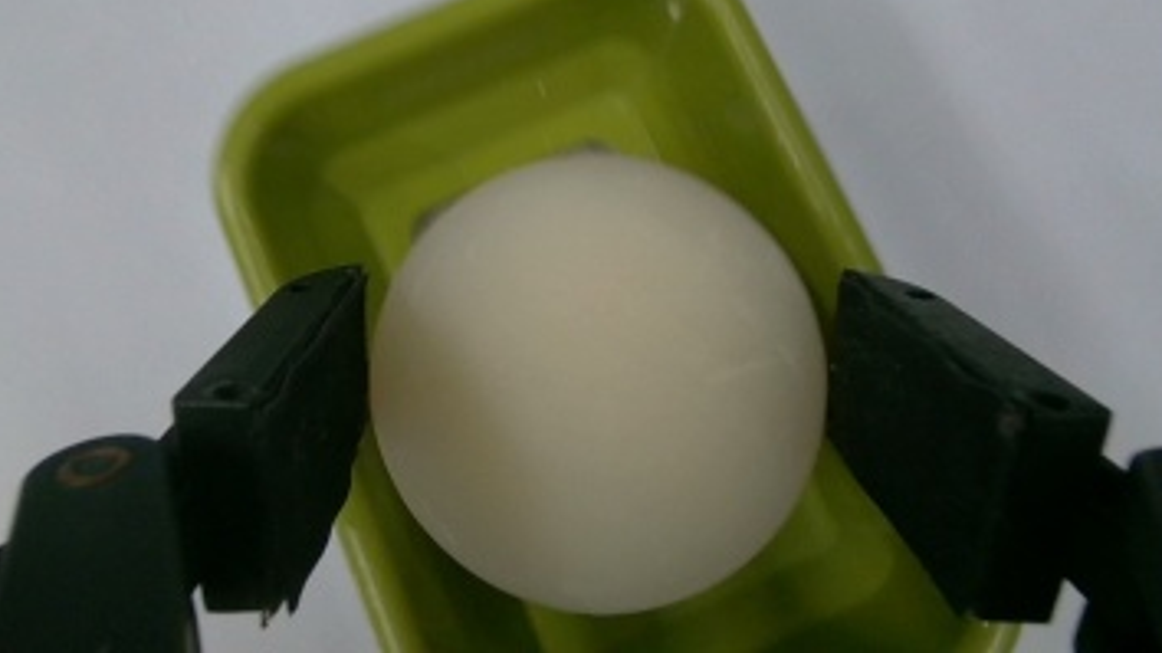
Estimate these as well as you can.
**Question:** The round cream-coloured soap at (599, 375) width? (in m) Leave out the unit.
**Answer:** 0.054

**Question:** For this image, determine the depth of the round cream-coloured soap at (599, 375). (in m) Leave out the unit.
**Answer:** 0.096

